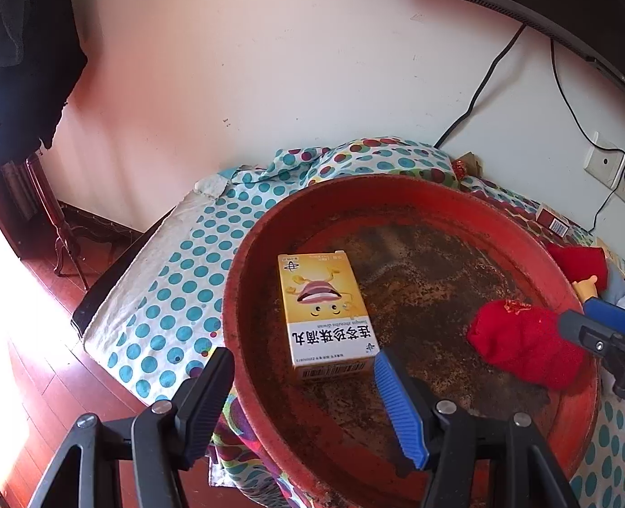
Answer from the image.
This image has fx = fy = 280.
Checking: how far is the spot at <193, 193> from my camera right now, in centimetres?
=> The camera is 57.9 cm from the spot at <193, 193>.
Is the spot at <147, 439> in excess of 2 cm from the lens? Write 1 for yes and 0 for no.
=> 1
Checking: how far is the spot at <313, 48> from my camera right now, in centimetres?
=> The spot at <313, 48> sits about 39.9 cm away.
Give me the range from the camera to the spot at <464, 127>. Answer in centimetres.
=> 39.4 cm, roughly.
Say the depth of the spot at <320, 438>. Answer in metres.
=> It's 0.133 m away.
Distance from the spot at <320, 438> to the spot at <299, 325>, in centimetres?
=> Around 6.9 cm.
